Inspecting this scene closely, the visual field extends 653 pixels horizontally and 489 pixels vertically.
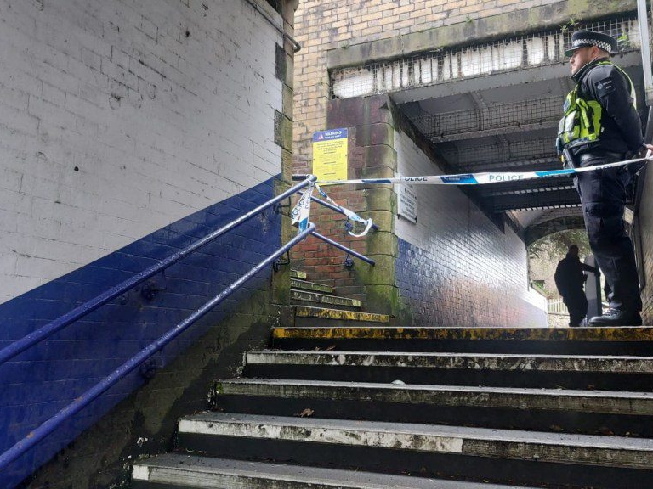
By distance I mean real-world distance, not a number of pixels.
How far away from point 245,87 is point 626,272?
2.87 m

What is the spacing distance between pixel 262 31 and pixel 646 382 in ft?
11.7

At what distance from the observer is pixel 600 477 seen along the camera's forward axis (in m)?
2.39

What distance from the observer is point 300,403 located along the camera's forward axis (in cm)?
338

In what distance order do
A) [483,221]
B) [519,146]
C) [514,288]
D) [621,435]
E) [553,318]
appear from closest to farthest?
[621,435] < [519,146] < [483,221] < [514,288] < [553,318]

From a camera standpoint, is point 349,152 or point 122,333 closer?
point 122,333

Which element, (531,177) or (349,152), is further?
(349,152)

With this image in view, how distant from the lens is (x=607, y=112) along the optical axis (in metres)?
3.70

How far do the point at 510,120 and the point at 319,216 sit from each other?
305 cm

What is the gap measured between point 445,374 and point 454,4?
5.12m

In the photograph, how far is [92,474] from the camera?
2.80m

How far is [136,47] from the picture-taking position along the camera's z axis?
3.22 m

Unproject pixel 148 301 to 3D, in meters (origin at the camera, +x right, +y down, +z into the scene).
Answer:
(-1.01, 0.32, 3.25)

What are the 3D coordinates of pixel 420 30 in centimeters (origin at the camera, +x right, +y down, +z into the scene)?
(113, -256, 696)

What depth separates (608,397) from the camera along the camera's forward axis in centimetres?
272

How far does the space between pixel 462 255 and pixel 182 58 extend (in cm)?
736

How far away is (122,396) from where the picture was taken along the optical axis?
3.04 meters

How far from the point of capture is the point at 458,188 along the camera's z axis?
1016 centimetres

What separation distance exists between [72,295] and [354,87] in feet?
17.4

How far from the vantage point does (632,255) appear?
12.1 feet

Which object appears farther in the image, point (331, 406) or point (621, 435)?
point (331, 406)

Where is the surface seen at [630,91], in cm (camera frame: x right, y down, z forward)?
(199, -100, 382)

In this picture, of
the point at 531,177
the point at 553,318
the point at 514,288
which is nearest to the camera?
the point at 531,177
